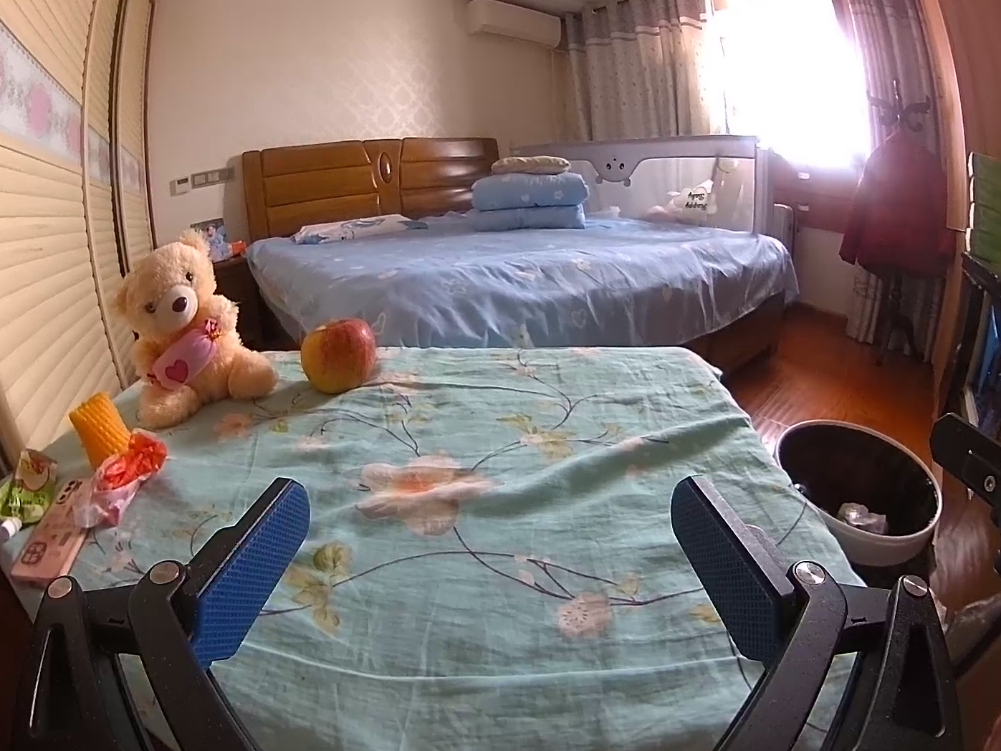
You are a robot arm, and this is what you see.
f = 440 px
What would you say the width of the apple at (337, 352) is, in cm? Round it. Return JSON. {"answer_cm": 9}
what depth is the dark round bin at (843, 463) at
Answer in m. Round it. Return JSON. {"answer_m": 0.37}
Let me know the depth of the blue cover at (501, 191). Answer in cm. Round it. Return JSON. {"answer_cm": 188}
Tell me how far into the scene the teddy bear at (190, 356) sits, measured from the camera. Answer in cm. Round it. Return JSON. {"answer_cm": 42}
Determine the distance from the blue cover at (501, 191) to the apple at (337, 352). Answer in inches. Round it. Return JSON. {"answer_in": 63}
